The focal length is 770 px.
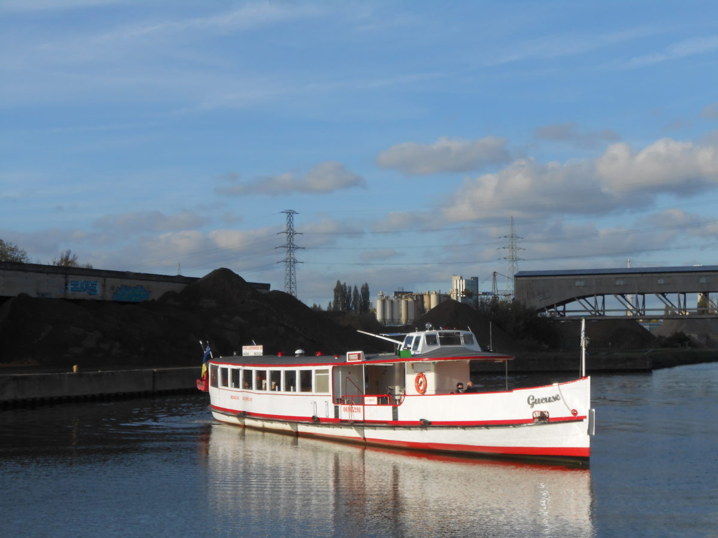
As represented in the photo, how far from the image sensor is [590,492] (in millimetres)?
26234

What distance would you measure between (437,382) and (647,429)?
12958 mm

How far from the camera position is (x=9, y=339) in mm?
66812

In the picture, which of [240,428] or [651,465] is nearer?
[651,465]

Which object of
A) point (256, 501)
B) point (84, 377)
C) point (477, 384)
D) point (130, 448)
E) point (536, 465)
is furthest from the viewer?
point (477, 384)

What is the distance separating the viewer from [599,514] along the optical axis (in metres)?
23.5

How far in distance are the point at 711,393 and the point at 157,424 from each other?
40857mm

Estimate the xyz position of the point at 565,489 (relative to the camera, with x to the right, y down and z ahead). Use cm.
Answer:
(715, 763, 2658)

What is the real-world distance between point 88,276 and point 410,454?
55585 millimetres

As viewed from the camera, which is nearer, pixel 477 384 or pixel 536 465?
pixel 536 465

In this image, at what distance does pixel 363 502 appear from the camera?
25422 millimetres

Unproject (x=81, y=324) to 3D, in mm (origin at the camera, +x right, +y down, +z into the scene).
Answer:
(-25594, 5163, 70875)

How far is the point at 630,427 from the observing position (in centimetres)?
4025

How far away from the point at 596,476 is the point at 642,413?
1957 cm

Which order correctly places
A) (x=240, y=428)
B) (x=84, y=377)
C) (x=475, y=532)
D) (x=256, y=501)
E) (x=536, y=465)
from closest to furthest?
(x=475, y=532)
(x=256, y=501)
(x=536, y=465)
(x=240, y=428)
(x=84, y=377)

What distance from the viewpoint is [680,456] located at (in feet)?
106

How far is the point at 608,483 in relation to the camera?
27.4m

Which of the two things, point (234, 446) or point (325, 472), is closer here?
point (325, 472)

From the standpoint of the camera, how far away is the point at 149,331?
75.3 metres

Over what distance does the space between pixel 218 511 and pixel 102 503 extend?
4181 mm

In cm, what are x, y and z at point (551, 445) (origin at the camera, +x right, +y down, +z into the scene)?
(739, 679, 2950)

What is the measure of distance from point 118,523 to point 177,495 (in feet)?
12.0

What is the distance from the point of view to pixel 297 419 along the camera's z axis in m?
38.4
